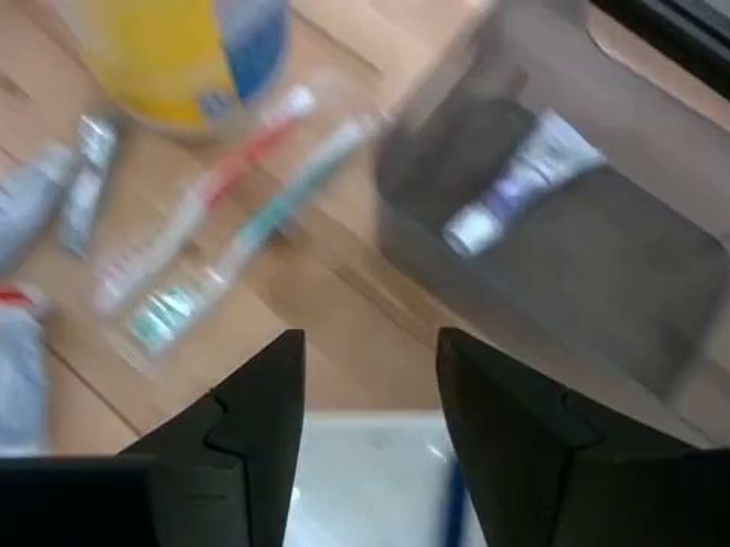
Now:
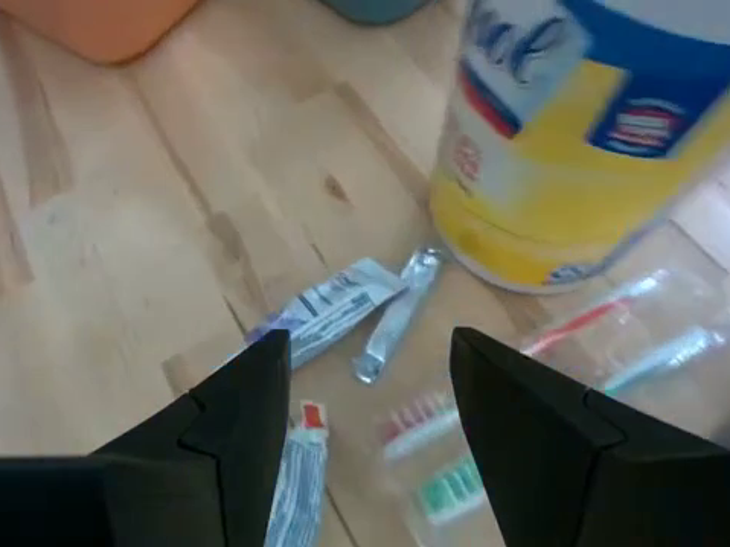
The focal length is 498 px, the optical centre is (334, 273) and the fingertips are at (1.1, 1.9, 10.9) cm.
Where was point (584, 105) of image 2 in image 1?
out of view
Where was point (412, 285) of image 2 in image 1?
[92, 156]
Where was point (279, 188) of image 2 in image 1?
out of view
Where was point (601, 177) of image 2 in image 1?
out of view
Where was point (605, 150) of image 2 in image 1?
out of view
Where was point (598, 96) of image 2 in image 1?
out of view
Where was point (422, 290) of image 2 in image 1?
[106, 158]
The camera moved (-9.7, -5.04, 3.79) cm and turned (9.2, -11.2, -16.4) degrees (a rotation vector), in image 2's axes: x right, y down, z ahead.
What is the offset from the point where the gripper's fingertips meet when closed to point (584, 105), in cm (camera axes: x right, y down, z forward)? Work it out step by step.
Match in image 1: out of view, so can't triangulate
Depth ≈ 13.7 cm
Right of the camera = (x − centre x) × depth ÷ focal length = (584 − 334) × 13.7 ÷ 498 = 6.9 cm
Down from the camera = (y − centre y) × depth ÷ focal length = (105 − 273) × 13.7 ÷ 498 = -4.6 cm
Offset = (right, down, depth) − fingertips = (6.9, -4.6, 13.7) − (1.1, 1.9, 10.9) = (5.8, -6.5, 2.8) cm
Would closing now pinch that exact spot? no
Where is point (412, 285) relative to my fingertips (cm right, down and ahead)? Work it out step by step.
Match in image 1: (92, 156)
Lens distortion: small
Without the rotation = (92, 156) rotated by (-9.2, 11.2, 16.4) degrees = (235, 198)
Disparity in x = 235 − 412 = -177 px
Pixels from centre = 235 − 334 = -99 px
Depth = (focal length × move right − pixels from centre × move ahead) ÷ disparity = (498 × (-9.7) − (-99) × 3.79) ÷ (-177) = (-4830.6 − (-375.21)) ÷ (-177) = -4455.39 ÷ (-177) = 25.2 cm
Right of the camera = (x − centre x) × depth ÷ focal length = (412 − 334) × 25.2 ÷ 498 = 3.9 cm
Down from the camera = (y − centre y) × depth ÷ focal length = (285 − 273) × 25.2 ÷ 498 = 0.6 cm
Offset = (right, down, depth) − fingertips = (3.9, 0.6, 25.2) − (1.1, 1.9, 10.9) = (2.8, -1.3, 14.3) cm
Would closing now pinch that exact spot? no
